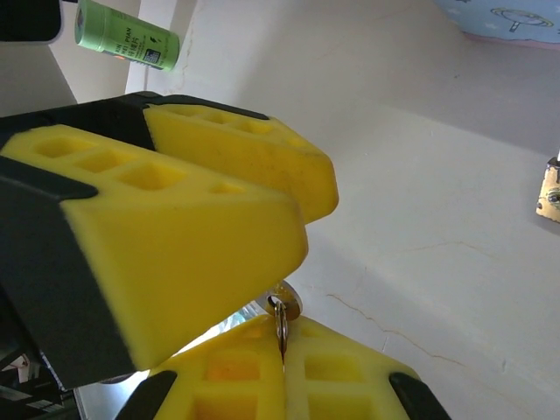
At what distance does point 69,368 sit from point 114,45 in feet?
1.363

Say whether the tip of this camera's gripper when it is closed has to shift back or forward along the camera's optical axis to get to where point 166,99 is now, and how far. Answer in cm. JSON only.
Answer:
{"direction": "forward", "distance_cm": 2.9}

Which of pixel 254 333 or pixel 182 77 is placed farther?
pixel 182 77

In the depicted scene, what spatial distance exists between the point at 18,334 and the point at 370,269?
19.0 centimetres

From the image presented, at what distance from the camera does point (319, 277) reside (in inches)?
10.27

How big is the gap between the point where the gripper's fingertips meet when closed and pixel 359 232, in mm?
152

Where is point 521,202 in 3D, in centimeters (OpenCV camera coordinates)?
(11.9, -0.4, 16.6)

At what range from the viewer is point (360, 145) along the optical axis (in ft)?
0.771

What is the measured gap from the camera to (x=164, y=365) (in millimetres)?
65

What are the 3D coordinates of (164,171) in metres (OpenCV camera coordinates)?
(-0.024, -0.008, 0.071)

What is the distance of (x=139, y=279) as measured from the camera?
57 mm

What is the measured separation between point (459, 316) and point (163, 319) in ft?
0.584

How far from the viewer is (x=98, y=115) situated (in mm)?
111

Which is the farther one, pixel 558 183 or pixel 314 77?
pixel 314 77

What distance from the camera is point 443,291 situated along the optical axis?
0.634 ft

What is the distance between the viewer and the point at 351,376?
0.070 m

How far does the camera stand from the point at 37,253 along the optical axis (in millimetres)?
60

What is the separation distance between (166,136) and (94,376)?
0.068m

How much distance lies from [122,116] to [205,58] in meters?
0.312

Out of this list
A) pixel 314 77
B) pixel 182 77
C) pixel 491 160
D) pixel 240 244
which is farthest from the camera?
pixel 182 77

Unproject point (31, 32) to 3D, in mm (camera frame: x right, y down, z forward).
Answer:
(-72, -52, 100)

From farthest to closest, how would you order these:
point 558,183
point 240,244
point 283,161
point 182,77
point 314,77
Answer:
point 182,77
point 314,77
point 558,183
point 283,161
point 240,244

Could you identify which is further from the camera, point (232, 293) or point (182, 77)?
point (182, 77)

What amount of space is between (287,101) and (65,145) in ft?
0.752

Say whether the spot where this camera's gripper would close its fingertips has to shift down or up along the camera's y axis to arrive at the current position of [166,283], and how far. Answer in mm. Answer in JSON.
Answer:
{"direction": "up", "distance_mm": 21}

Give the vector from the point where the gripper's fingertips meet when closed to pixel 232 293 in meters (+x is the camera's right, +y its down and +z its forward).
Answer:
(-0.010, -0.018, -0.030)

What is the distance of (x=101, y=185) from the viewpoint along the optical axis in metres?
0.061
